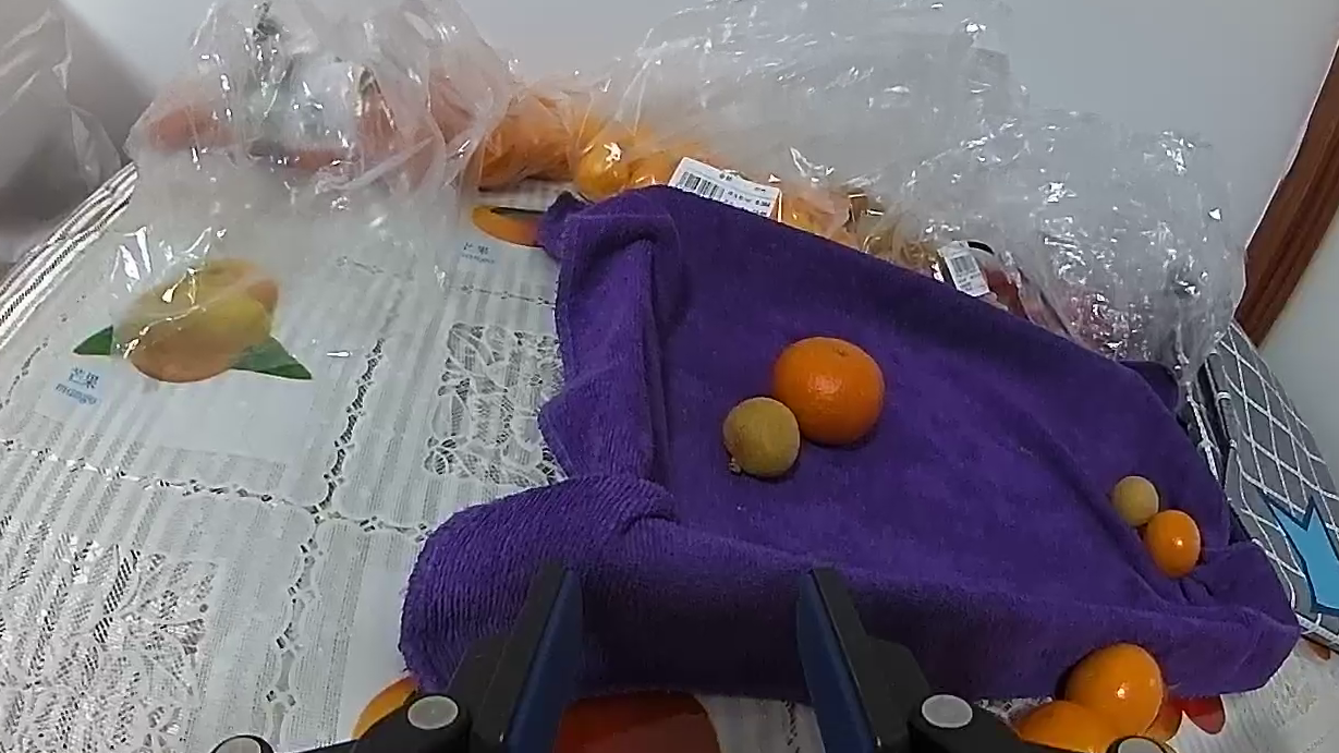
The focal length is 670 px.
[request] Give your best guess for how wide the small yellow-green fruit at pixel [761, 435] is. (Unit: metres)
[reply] 0.025 metres
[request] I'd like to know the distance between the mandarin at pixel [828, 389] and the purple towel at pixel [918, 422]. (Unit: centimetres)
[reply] 7.2 centimetres
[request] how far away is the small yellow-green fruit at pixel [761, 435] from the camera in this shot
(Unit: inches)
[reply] 8.2 inches
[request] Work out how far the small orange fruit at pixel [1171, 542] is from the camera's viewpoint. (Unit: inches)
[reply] 9.6 inches
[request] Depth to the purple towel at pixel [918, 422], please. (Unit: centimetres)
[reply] 27.8 centimetres
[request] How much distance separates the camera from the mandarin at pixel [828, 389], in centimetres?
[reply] 22.9 centimetres
